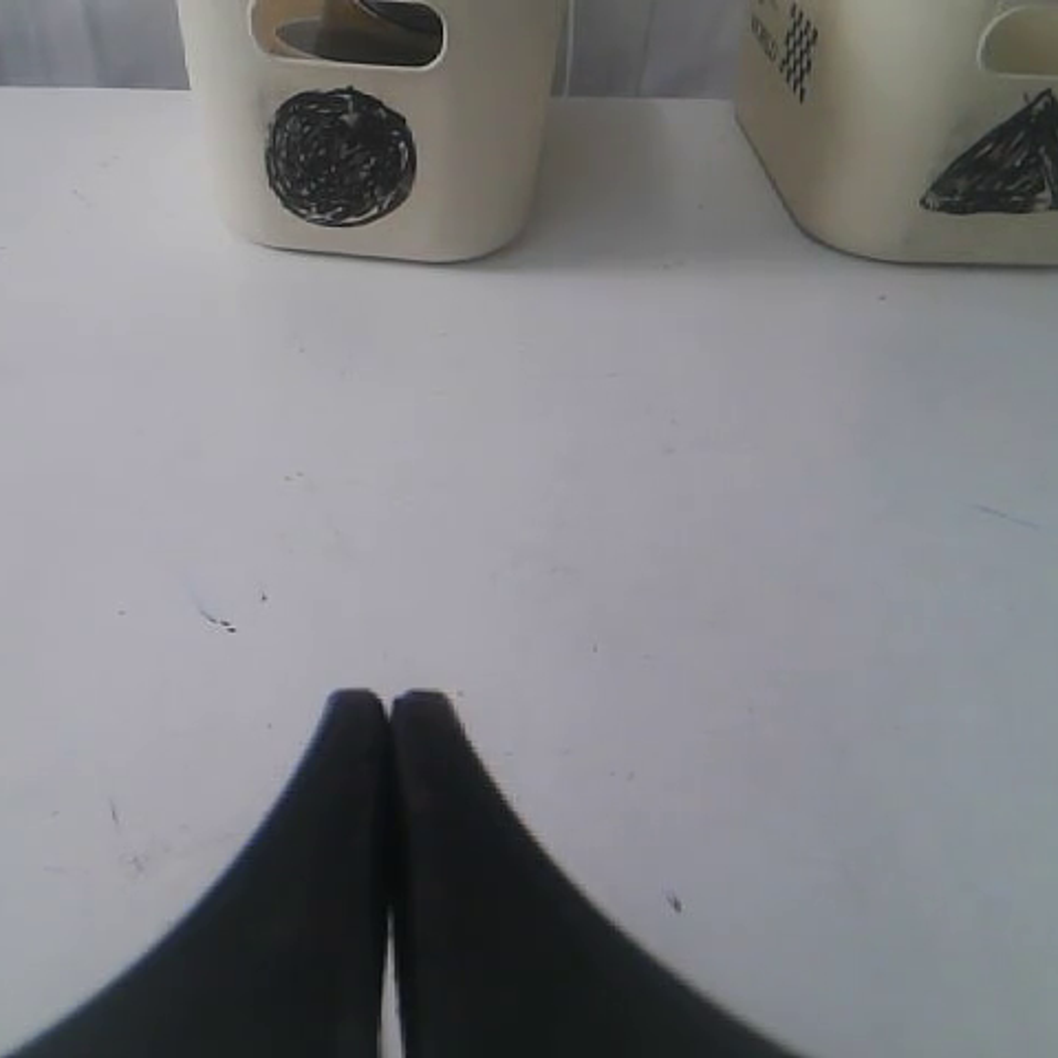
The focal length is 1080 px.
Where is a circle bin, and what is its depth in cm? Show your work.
Location: (373, 126)
Opposite edges: (206, 131), (541, 131)
Size in pixels = 541 - 206 = 335 px
Physical size: about 14.7 cm
Depth = focal length * physical size / size in pixels = 1080 * 14.7 / 335 = 47.4 cm
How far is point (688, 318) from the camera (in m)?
0.476
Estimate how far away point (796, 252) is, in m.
0.523
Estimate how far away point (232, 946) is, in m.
0.070
